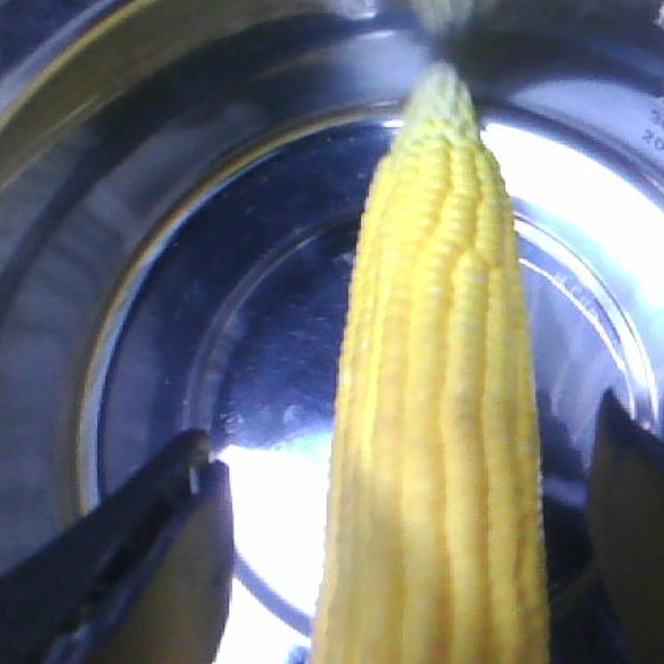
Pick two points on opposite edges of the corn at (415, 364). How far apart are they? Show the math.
Actual span ≈ 4.0 cm
Endpoints: (341, 364), (531, 364)
Span in the image = 531 - 341 = 190 px
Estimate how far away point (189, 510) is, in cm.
9.8
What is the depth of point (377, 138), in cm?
22.6
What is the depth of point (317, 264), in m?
0.225
